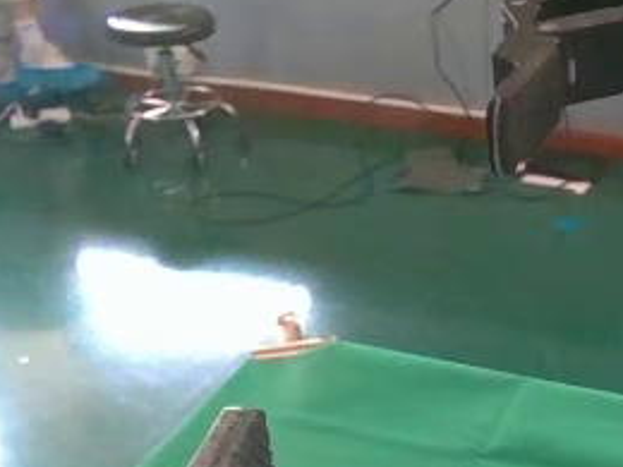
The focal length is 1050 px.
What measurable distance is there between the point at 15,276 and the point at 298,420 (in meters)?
2.48

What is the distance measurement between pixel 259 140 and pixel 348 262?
104.1cm

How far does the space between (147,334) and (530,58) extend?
8.590 ft

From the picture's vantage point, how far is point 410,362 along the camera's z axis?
95.4 cm

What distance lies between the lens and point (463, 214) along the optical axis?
3325 millimetres

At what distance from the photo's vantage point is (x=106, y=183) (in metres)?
3.78

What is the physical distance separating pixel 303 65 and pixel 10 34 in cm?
112.3

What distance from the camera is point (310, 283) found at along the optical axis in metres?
3.03

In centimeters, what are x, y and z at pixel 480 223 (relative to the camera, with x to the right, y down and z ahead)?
(52.7, -3.4, 326.8)

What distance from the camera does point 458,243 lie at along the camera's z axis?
3.15 m

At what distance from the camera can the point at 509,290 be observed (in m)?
2.87

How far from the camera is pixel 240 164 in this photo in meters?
3.83

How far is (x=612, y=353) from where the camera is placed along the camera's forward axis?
2.55 meters

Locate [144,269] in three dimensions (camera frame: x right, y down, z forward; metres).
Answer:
(-0.461, 0.112, 3.200)

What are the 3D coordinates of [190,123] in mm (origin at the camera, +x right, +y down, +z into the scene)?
(-403, -379, 3977)

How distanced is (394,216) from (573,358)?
96.8 centimetres

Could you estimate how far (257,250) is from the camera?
3234 millimetres
